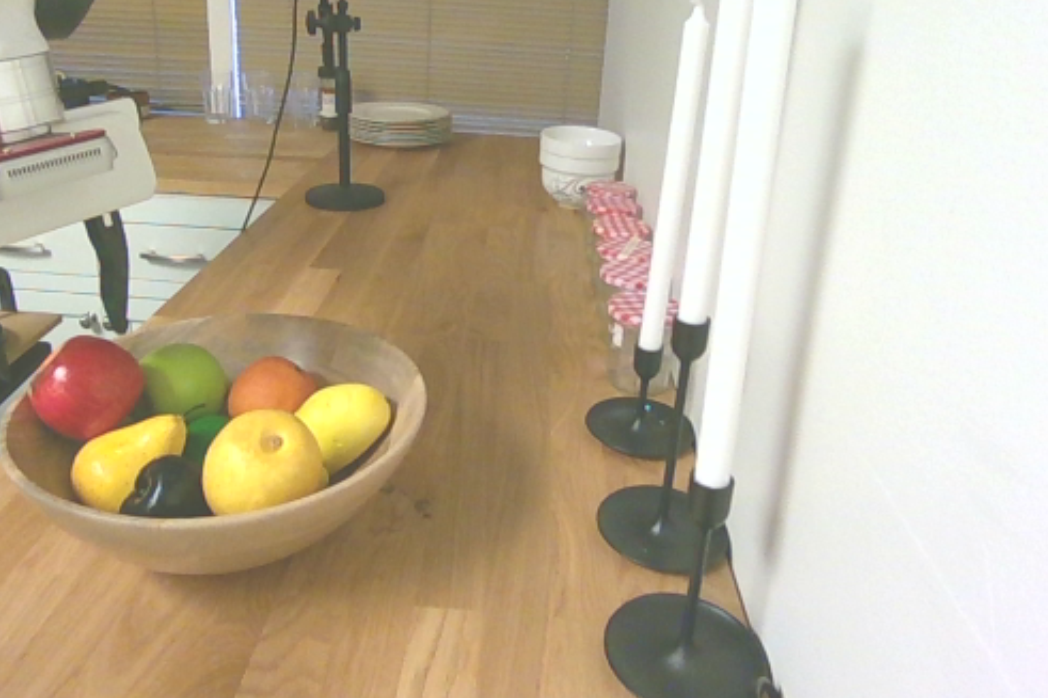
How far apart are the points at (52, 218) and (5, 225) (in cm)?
3.2
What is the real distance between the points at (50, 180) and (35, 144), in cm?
3.3
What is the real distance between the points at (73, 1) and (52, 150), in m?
0.13
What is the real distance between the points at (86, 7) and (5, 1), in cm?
13.3
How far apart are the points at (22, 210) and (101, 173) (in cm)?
6.1
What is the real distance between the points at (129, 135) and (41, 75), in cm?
8.6
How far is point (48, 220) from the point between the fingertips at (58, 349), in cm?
10.4
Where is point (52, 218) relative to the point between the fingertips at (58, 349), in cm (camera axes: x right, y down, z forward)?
1.4, -9.8, -3.7
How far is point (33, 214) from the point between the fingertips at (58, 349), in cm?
11.1
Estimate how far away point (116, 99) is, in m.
0.63
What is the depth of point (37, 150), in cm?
56.7
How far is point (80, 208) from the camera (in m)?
0.61
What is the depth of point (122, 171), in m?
0.63
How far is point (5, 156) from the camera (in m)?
0.55
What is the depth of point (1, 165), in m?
0.56
